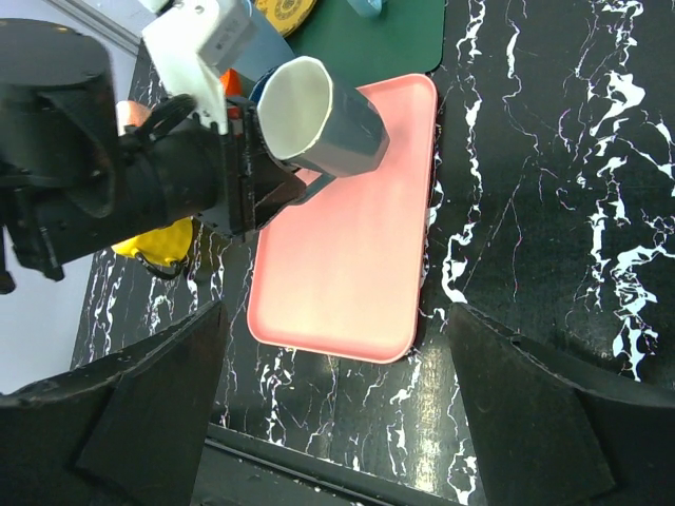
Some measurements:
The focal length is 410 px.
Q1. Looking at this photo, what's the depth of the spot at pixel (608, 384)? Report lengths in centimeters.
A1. 7.5 cm

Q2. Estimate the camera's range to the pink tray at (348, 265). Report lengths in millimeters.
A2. 450 mm

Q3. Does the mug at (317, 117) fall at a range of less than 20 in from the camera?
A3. yes

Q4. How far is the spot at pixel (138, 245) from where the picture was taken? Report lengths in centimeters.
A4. 56.4 cm

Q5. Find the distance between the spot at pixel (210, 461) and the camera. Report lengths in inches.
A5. 19.8 in

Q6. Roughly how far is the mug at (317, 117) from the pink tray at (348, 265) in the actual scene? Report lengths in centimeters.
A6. 16.5 cm

